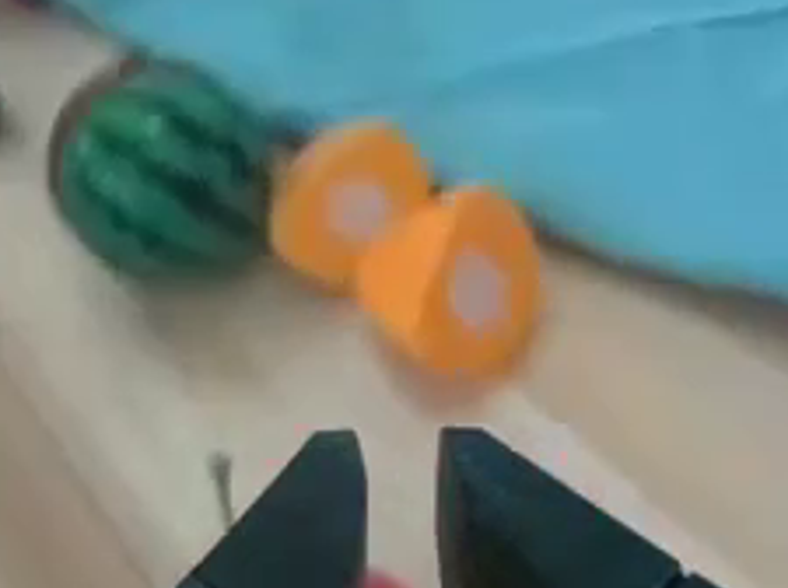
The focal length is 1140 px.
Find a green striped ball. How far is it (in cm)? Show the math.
Location: (166, 166)
Opposite edges: (139, 279), (189, 68)
Size in pixels = √((189 − 139)² + (279 − 68)²) = 217 px
Real size ≈ 5.9 cm
Distance from the camera = focal length × real size ÷ size in pixels = 1140 × 5.9 ÷ 217 = 31.0 cm
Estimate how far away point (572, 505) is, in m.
0.09
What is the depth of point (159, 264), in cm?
30.7
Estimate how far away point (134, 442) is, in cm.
29.8
